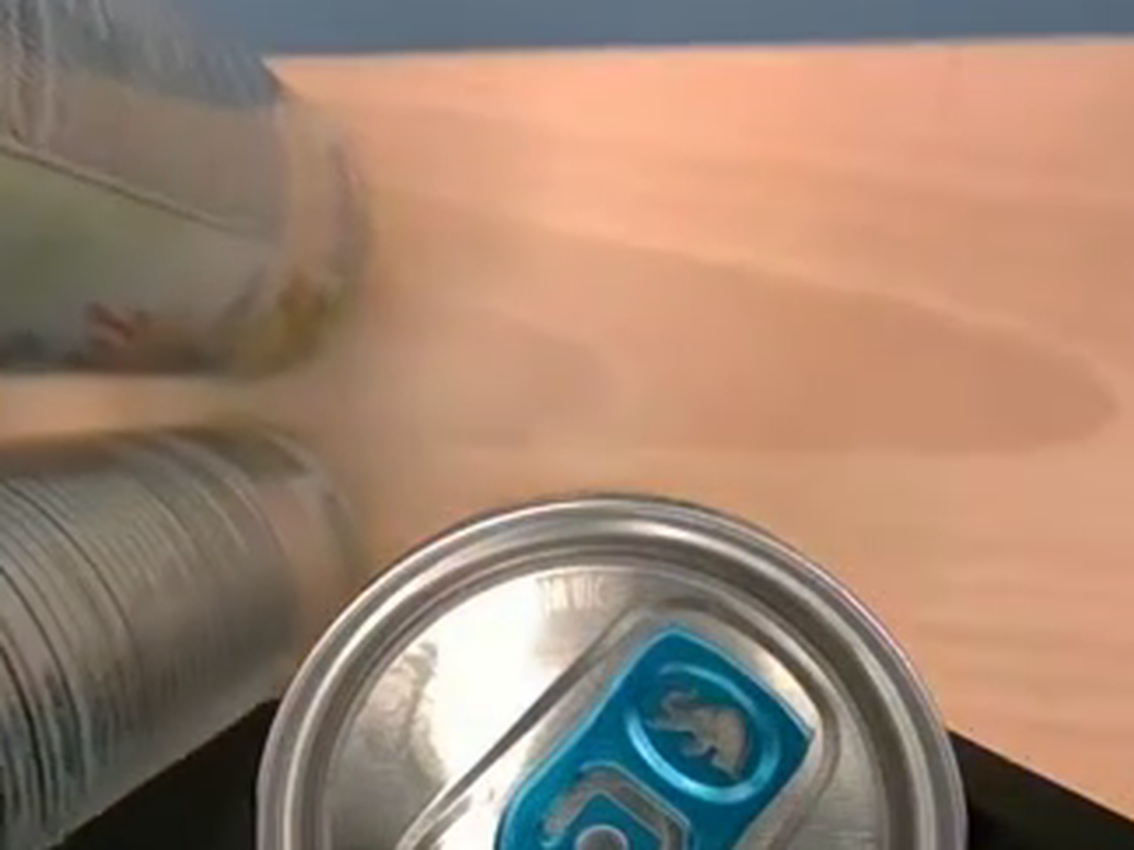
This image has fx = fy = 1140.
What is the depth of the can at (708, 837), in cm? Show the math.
Real size ≈ 5.2 cm
Opposite edges: (260, 831), (963, 841)
Size in pixels = sqrt((963 - 260)^2 + (841 - 831)^2) = 703 px
Distance from the camera = focal length * real size / size in pixels = 1140 * 5.2 / 703 = 8.4 cm
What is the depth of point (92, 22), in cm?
11.5
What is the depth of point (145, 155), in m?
0.127
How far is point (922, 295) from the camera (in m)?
0.213
